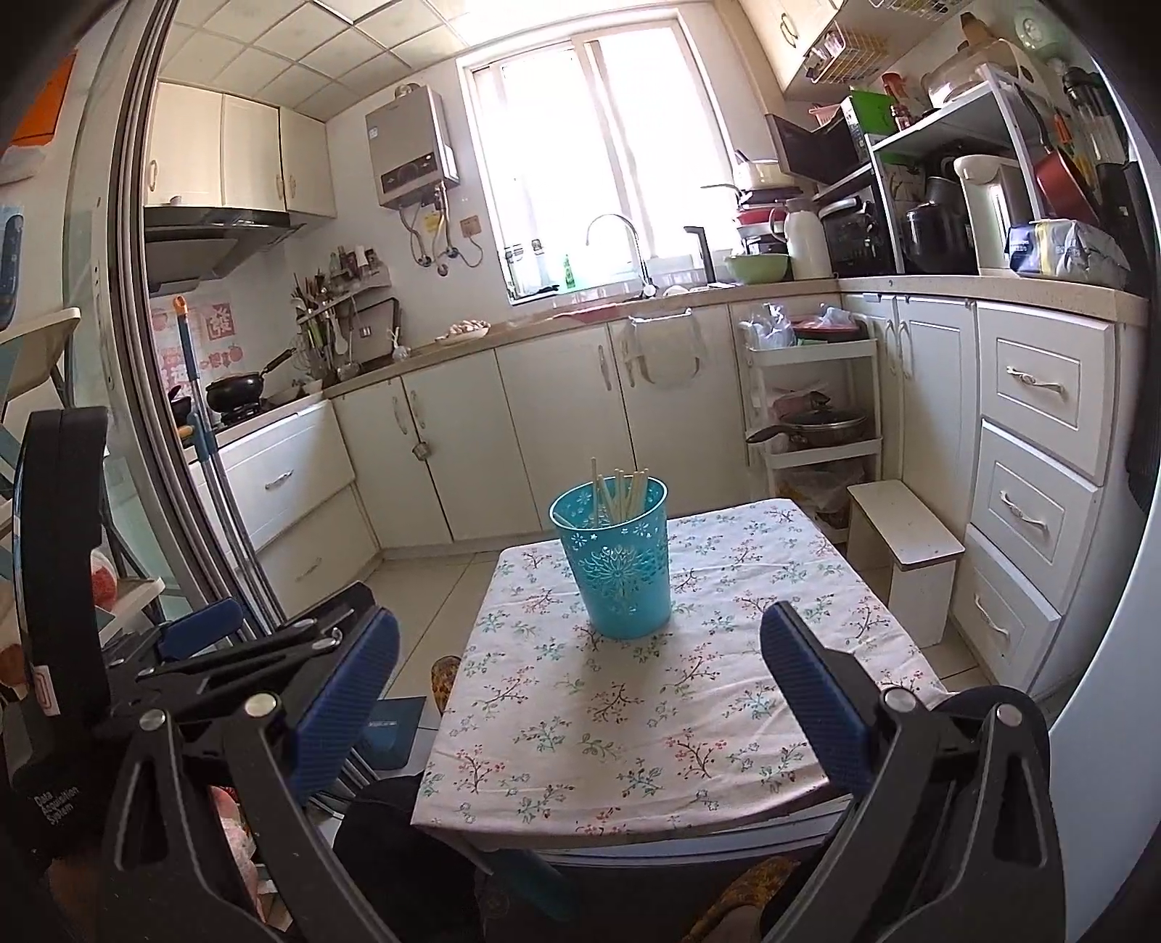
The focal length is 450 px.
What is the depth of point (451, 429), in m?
1.49
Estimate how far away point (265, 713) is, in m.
0.06
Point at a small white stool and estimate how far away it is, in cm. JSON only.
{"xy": [889, 519], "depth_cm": 83.1}
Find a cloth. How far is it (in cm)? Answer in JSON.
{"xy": [671, 352], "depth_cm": 116.9}
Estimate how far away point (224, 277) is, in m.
1.41
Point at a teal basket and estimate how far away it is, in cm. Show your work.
Pixel: (618, 564)
Endpoints: (570, 564), (667, 556)
Size in pixels = √((667 − 570)² + (564 − 556)²) = 97 px
True size ≈ 10.5 cm
Distance from the camera = focal length × true size / size in pixels = 450 × 10.5 / 97 = 48.7 cm
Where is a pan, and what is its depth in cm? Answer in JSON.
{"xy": [236, 391], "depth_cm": 128.7}
